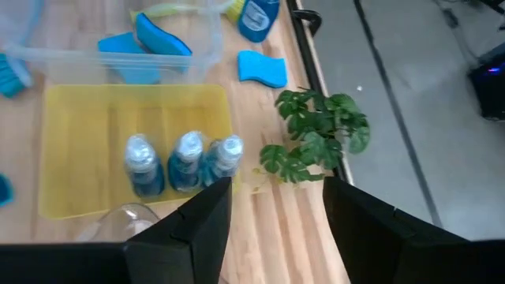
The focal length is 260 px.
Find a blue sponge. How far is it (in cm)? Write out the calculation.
Position in the image: (262, 68)
Opposite edges: (237, 64), (286, 74)
Apparent size = √((286 − 237)² + (74 − 64)²) = 50 px
Actual size ≈ 10.7 cm
Distance = focal length × actual size / apparent size = 260 × 10.7 / 50 = 55.6 cm
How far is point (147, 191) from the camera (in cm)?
33.4
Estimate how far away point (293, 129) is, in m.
0.440
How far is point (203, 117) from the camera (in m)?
0.476
